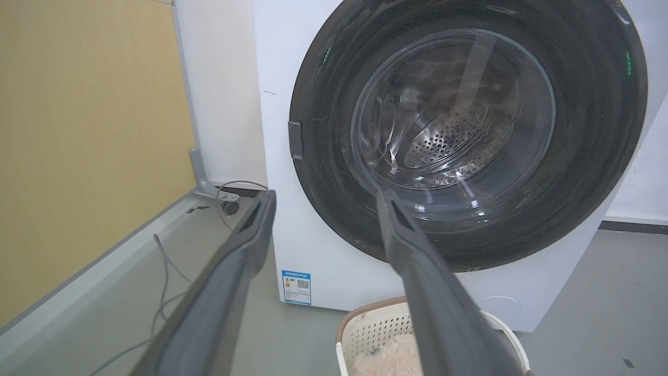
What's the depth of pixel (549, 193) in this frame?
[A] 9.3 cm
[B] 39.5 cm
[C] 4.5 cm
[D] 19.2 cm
B
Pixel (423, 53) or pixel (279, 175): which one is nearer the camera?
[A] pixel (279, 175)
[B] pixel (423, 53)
B
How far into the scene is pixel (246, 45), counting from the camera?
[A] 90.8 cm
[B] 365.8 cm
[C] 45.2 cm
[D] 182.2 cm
A
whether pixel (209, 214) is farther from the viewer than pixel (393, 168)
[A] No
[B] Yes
B
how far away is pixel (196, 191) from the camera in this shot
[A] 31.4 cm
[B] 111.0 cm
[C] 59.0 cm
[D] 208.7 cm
B
